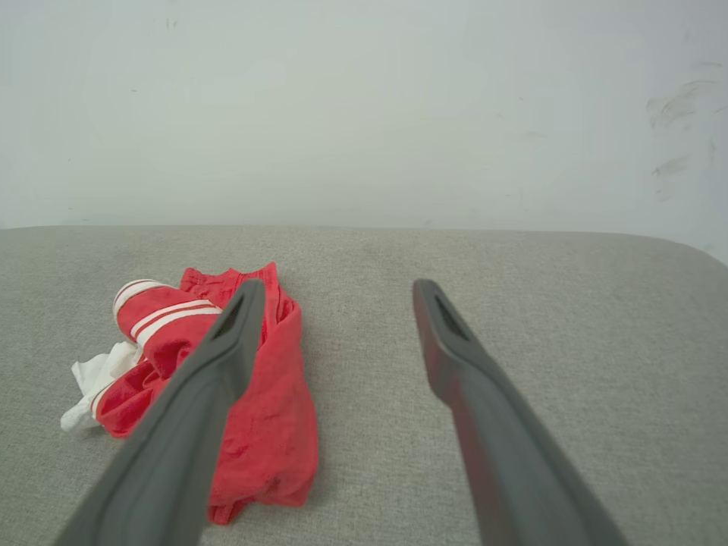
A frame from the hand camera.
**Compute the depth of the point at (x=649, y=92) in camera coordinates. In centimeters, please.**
52.3 centimeters

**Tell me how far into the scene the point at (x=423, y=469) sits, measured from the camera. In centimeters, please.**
22.7 centimeters

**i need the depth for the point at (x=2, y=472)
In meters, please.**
0.221 meters

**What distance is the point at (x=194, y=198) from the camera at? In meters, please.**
0.701 meters

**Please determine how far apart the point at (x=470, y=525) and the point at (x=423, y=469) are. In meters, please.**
0.037 meters

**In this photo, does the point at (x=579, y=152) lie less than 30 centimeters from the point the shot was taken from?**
nope

